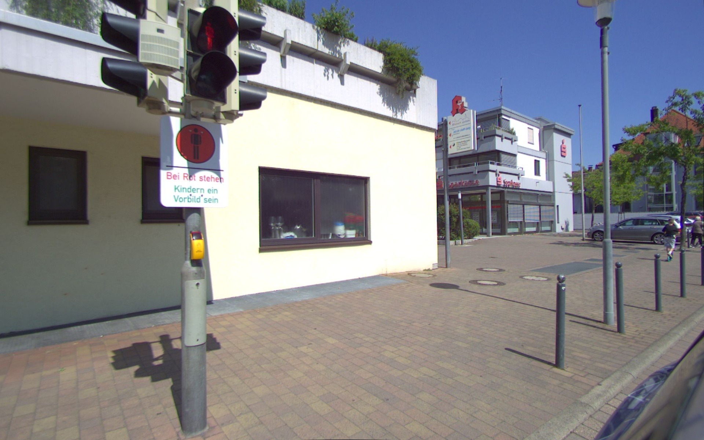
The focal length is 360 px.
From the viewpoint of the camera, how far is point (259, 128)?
6.93 meters

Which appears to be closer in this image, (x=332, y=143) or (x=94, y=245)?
(x=94, y=245)

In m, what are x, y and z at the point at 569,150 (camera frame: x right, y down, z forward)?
(20.99, -5.90, 34.32)

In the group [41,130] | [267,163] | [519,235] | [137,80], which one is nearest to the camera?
[137,80]

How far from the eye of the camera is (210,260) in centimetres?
630

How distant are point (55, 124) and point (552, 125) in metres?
35.8

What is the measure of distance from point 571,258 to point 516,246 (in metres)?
5.07

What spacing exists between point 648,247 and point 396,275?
16.0 meters

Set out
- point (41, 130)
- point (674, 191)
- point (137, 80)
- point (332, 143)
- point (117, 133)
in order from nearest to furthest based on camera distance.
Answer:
point (137, 80) < point (41, 130) < point (117, 133) < point (332, 143) < point (674, 191)

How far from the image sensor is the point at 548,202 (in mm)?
31048

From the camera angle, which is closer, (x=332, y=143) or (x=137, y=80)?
(x=137, y=80)

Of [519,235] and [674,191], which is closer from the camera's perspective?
[519,235]

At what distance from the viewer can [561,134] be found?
3310cm

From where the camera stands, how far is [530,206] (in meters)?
28.9

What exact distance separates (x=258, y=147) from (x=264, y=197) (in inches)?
36.3

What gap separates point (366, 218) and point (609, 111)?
5078 millimetres

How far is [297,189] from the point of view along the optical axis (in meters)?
7.58

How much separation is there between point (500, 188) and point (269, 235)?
22607 mm

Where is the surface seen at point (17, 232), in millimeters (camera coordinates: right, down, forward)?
(-4252, 210, 4691)

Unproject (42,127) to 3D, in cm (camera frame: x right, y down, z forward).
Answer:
(-408, -113, 488)

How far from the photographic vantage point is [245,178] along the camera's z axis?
6.74 meters

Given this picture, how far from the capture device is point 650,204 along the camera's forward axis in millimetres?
37994

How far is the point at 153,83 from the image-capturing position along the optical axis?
2281 mm
